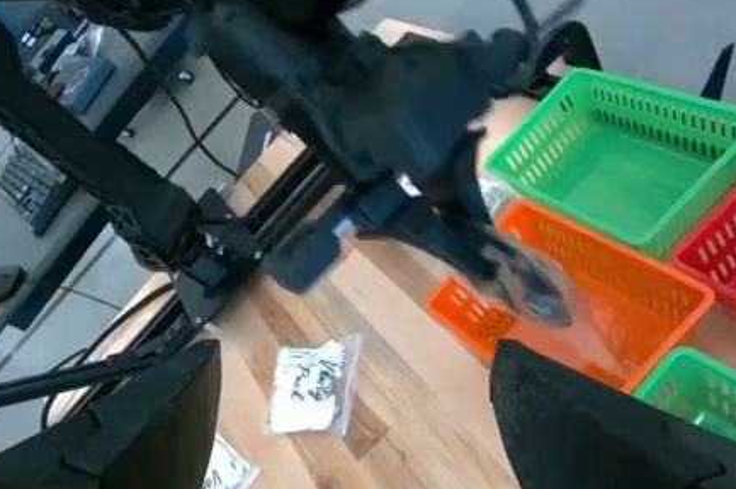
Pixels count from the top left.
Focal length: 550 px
From this vantage point, how far off is the orange tray located at (641, 301)?
Answer: around 38.1 centimeters
Left/right offset of the green tray located at (622, 155) with respect to the end effector?
Answer: right 25.1 centimeters
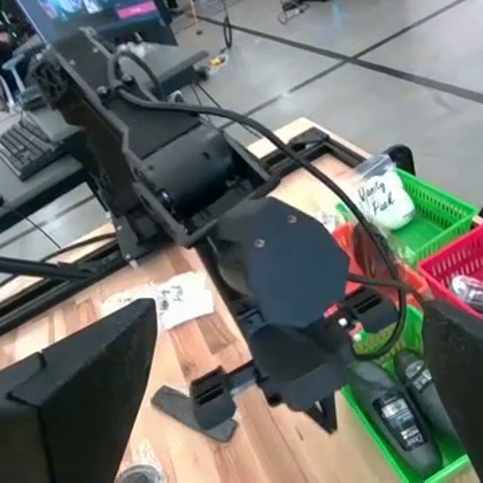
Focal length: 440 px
From this vantage point, how far off is the green tray located at (455, 460)?
Answer: around 37.8 centimeters
Left/right offset of the green tray located at (455, 460) with respect to the end effector?
Answer: right 17.1 centimeters
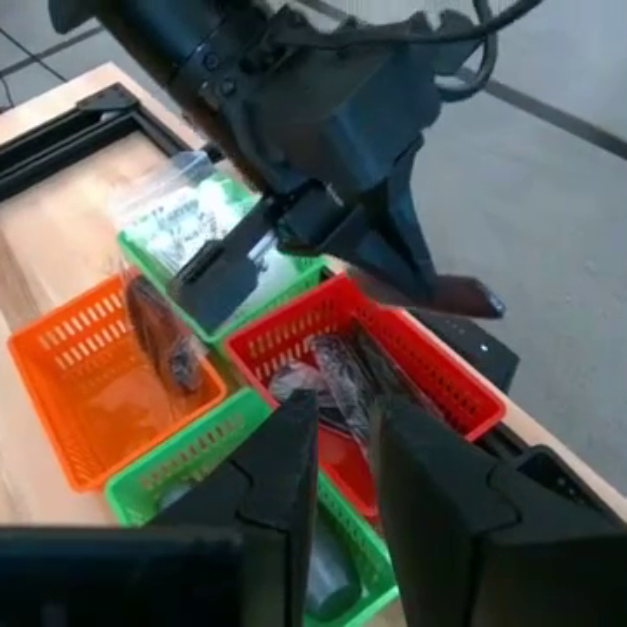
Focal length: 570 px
From this vantage point, how far off is the red tray located at (265, 345)?
Answer: around 40.2 centimeters
Left/right offset of the orange tray located at (110, 411) with respect to the end effector?
Answer: left 15.1 centimeters
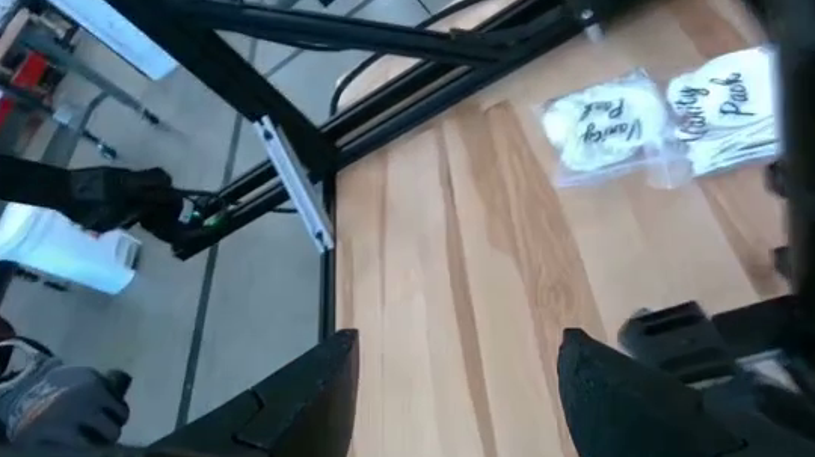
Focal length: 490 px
From this vantage point, how far off is the bagged nail clipper located at (608, 127)?
Answer: around 37.4 centimeters
Left/right offset of the bagged nail clipper located at (608, 127) with respect to the end effector?
Answer: right 14.0 centimeters
